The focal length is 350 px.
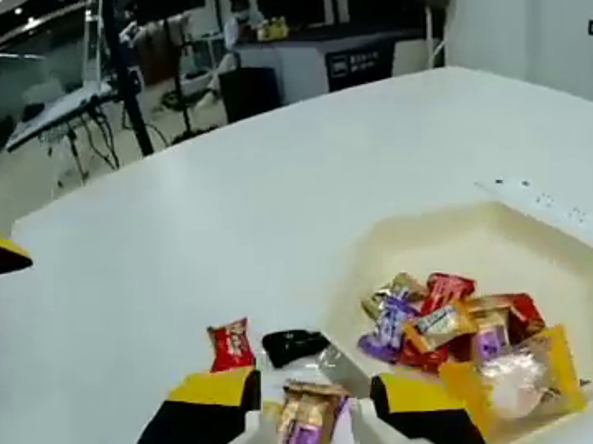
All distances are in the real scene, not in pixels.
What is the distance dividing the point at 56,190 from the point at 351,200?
3243 millimetres

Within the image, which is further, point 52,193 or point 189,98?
point 189,98

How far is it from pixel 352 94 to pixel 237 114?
207.3cm

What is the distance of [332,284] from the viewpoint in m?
0.273

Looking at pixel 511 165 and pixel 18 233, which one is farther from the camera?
pixel 18 233

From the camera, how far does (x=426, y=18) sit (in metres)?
2.101

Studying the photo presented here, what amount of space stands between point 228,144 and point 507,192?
432mm

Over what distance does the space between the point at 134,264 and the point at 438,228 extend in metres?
0.294

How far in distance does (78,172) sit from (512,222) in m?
3.598

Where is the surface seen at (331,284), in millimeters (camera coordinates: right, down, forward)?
(27, 50, 273)

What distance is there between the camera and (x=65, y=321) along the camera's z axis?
10.66 inches

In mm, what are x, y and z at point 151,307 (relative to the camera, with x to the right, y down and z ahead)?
(-126, 74, 278)

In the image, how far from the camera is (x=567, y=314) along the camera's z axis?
0.192 m

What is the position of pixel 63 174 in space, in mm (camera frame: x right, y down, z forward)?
(-2431, -484, 3032)

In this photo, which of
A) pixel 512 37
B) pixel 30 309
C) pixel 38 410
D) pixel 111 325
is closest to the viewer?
pixel 38 410

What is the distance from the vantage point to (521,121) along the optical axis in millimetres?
514

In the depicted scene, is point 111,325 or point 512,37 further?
point 512,37

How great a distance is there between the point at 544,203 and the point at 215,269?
0.348 metres

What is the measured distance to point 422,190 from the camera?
14.52 inches

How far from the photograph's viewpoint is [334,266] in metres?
0.291

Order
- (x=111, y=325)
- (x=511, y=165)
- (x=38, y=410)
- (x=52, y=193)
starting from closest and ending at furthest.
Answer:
(x=38, y=410)
(x=111, y=325)
(x=511, y=165)
(x=52, y=193)

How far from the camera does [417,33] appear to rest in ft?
7.192

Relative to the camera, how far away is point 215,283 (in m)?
0.294
